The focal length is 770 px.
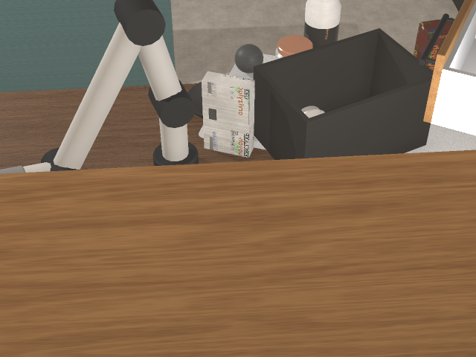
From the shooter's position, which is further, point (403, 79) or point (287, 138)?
point (403, 79)

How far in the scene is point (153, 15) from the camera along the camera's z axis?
1257 mm

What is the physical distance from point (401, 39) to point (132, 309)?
2.742 meters

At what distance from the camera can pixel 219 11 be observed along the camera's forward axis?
367.5 centimetres

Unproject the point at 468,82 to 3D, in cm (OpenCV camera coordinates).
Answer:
(34.0, -14.2, 112.9)

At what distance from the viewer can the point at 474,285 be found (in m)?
1.051

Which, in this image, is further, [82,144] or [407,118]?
[407,118]

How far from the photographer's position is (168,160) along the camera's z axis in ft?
4.925

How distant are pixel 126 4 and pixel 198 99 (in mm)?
440

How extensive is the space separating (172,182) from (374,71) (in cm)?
89.0

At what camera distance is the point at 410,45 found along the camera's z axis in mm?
3453

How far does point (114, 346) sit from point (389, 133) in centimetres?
71.1

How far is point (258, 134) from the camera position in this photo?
1589mm

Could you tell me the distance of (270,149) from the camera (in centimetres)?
155.7

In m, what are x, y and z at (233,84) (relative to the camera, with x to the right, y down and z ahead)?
(-0.008, -0.178, 1.456)

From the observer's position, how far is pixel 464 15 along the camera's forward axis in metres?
1.200

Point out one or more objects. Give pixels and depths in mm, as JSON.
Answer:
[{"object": "ball", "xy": [248, 57], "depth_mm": 1730}]

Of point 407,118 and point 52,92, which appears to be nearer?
point 407,118
